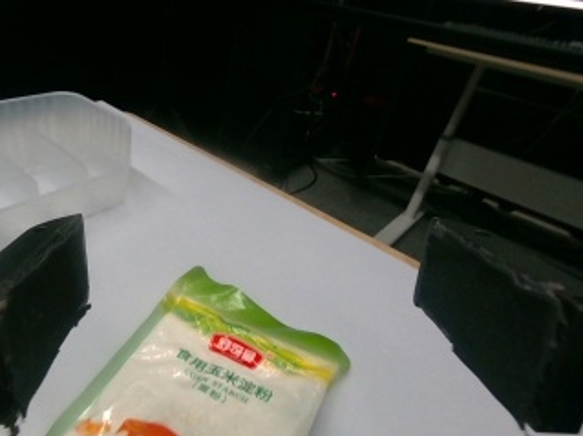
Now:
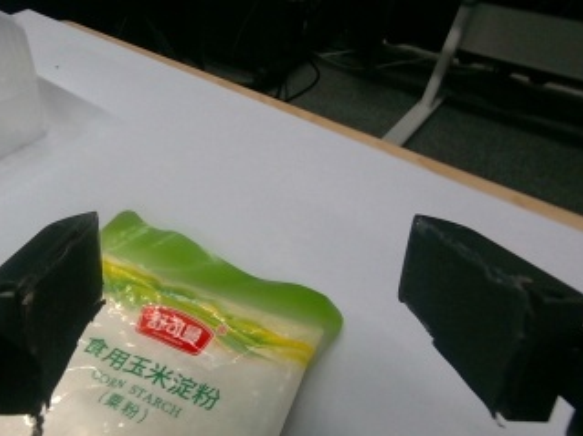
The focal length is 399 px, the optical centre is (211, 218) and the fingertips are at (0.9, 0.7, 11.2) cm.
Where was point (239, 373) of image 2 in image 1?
[284, 382]
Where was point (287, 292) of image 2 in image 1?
[312, 338]
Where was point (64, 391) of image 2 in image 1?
[167, 379]
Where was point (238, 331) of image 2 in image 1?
[281, 356]
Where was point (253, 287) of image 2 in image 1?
[287, 331]
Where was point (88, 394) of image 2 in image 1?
[184, 383]
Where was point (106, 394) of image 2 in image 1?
[197, 384]
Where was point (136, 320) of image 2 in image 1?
[209, 341]
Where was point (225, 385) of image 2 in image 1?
[276, 388]
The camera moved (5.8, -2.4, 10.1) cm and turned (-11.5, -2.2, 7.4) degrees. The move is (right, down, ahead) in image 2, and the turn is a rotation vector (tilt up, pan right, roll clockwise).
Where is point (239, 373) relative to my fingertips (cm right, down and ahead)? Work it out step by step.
In image 1: (284, 382)
Lens distortion: small
Corrected for the turn = (284, 382) rotated by (11.5, 2.2, -7.4) degrees = (310, 285)
Parallax in y = 285 − 373 = -88 px
Pixels from centre = 285 − 218 = 67 px
Depth = (focal length × move down − pixels from centre × move ahead) / parallax = (399 × (-2.4) − 67 × 10.1) / (-88) = (-957.6 − 676.7) / (-88) = -1634.3 / (-88) = 18.6 cm
Right of the camera = (x − centre x) × depth / focal length = (239 − 211) × 18.6 / 399 = 1.3 cm
Down from the camera = (y − centre y) × depth / focal length = (373 − 218) × 18.6 / 399 = 7.2 cm
Offset = (right, down, depth) − fingertips = (1.3, 7.2, 18.6) − (0.9, 0.7, 11.2) = (0.4, 6.5, 7.4) cm
If I closed now, would that point be between the fingertips? no
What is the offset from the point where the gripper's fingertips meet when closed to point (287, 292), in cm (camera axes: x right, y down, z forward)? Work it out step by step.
In image 1: (312, 338)
Lens distortion: small
Corrected for the turn = (312, 338) rotated by (11.5, 2.2, -7.4) degrees = (334, 241)
Parallax in y = 241 − 292 = -51 px
Pixels from centre = 241 − 218 = 23 px
Depth = (focal length × move down − pixels from centre × move ahead) / parallax = (399 × (-2.4) − 23 × 10.1) / (-51) = (-957.6 − 232.3) / (-51) = -1189.9 / (-51) = 23.3 cm
Right of the camera = (x − centre x) × depth / focal length = (287 − 211) × 23.3 / 399 = 4.4 cm
Down from the camera = (y − centre y) × depth / focal length = (292 − 218) × 23.3 / 399 = 4.3 cm
Offset = (right, down, depth) − fingertips = (4.4, 4.3, 23.3) − (0.9, 0.7, 11.2) = (3.5, 3.6, 12.1) cm
If I closed now, would that point be between the fingertips? no
